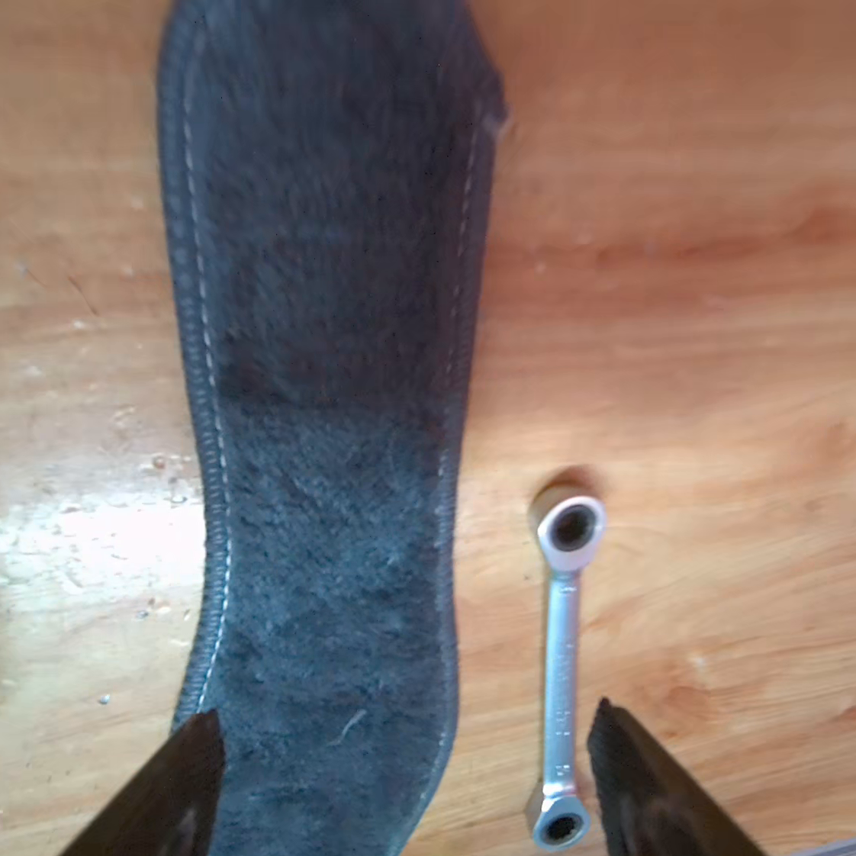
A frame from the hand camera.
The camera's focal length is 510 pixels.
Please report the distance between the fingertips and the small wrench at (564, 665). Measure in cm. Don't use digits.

eight centimetres

